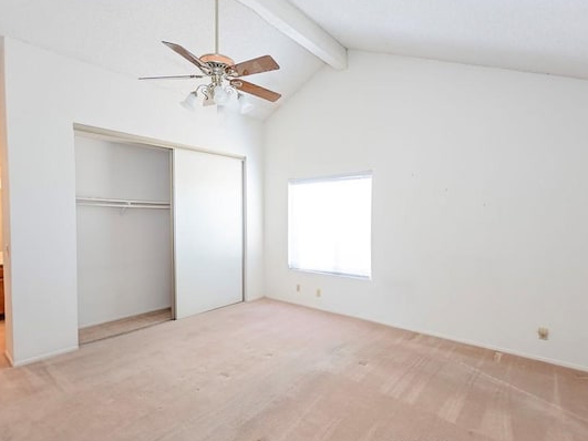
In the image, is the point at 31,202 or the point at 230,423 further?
the point at 31,202

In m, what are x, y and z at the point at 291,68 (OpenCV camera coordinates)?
(-0.03, -2.03, 4.34)

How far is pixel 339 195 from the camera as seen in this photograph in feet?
14.7

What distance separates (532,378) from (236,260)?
3.78m

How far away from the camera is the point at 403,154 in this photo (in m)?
3.83

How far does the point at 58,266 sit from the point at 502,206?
4393 mm

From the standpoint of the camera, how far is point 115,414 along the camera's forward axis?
87.5 inches

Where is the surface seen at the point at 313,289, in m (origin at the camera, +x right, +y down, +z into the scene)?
(0.29, 1.01, 4.73)

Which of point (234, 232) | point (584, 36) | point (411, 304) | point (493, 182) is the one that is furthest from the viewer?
point (234, 232)

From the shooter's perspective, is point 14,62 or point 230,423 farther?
point 14,62

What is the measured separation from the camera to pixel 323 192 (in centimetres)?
463

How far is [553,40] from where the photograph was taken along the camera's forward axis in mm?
2190

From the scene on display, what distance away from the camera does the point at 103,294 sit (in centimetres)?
418

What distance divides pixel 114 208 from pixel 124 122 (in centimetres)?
123

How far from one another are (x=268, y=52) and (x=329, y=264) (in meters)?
2.85

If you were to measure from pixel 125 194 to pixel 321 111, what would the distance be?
2.91 m

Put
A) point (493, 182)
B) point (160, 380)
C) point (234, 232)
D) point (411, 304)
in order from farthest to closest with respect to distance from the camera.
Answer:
point (234, 232) > point (411, 304) > point (493, 182) > point (160, 380)

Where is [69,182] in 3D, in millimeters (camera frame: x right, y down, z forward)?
(-2235, -380, 3253)

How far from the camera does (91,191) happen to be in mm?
4085

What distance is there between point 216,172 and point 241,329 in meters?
2.24

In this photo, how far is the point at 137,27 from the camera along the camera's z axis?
10.1ft

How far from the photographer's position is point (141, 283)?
457 centimetres

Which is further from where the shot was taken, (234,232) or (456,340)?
(234,232)
